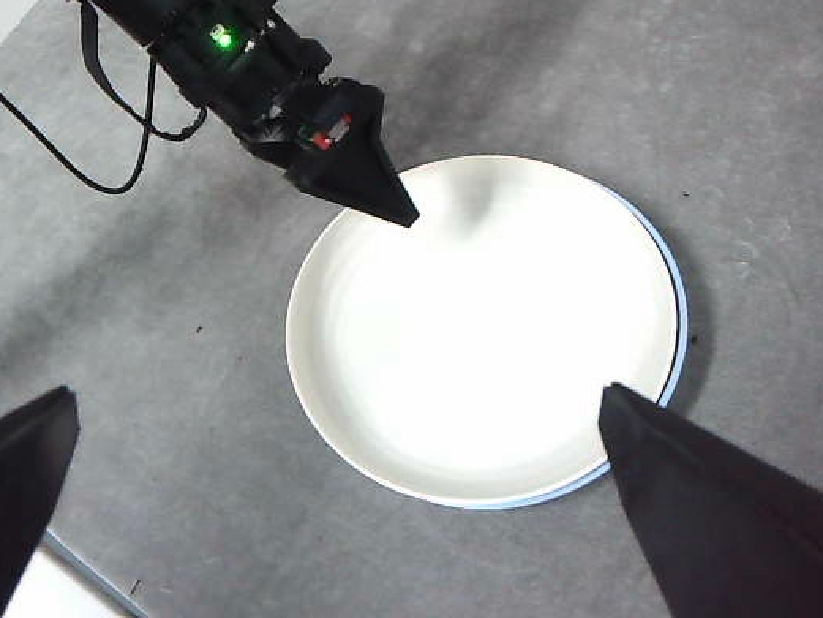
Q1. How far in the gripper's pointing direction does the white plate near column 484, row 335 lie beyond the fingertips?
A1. Roughly 24 centimetres

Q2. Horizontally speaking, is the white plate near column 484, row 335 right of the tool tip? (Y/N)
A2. Y

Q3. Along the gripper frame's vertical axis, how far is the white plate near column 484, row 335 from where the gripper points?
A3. Down by 12 centimetres

